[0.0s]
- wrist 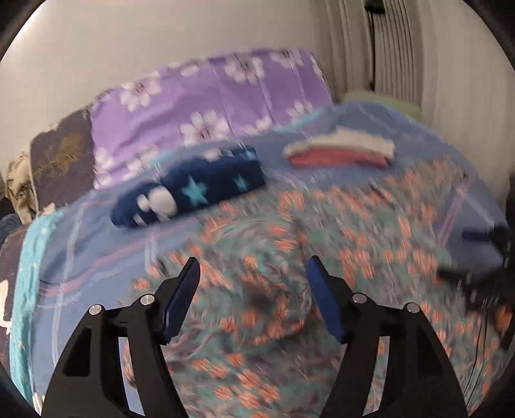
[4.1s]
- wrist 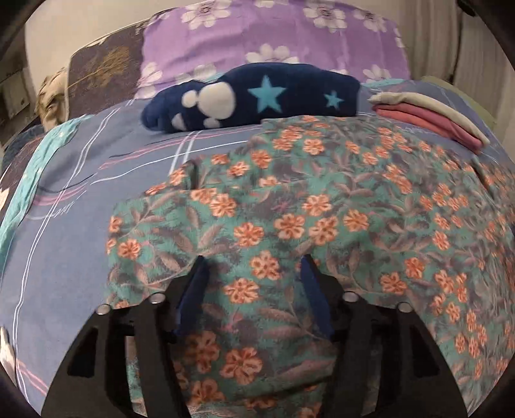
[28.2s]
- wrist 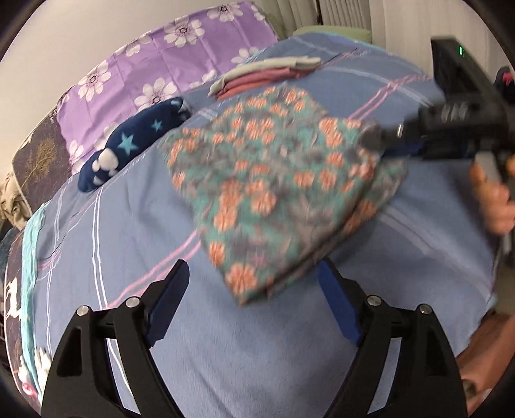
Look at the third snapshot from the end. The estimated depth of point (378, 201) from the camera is 30.7 centimeters.
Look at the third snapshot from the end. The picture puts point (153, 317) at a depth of 6.4 centimeters.
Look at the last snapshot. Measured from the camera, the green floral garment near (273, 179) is 18.5 centimeters away.
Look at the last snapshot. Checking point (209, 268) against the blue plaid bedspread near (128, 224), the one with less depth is point (209, 268).
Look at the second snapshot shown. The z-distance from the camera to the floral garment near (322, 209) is 13.2 centimeters.
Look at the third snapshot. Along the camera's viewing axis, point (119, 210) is 27.4 centimeters out.
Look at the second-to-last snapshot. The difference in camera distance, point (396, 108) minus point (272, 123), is 10.9 centimeters.
